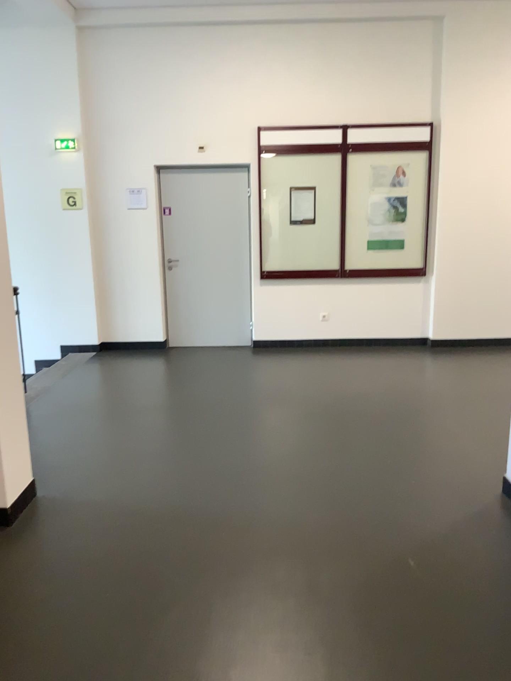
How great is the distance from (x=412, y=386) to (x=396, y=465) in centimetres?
164

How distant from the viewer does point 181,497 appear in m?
3.00

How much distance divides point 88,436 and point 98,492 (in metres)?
0.85

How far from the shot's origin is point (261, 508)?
113 inches

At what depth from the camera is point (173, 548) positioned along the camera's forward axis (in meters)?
2.54

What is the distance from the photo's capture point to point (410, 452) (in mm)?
3547

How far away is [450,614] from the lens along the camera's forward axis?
6.89 ft

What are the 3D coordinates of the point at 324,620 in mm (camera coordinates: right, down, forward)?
(248, 1026, 2074)

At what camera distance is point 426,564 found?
2.40 m

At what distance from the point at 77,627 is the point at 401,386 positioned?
3471mm

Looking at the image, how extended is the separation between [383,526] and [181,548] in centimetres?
95

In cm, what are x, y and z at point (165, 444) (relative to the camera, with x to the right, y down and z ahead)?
(-60, 69, 371)

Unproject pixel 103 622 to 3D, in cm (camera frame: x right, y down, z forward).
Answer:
(-56, 104, 208)

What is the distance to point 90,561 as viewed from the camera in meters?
2.45

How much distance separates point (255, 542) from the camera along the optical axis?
2.57m

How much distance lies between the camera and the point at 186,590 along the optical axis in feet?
7.38
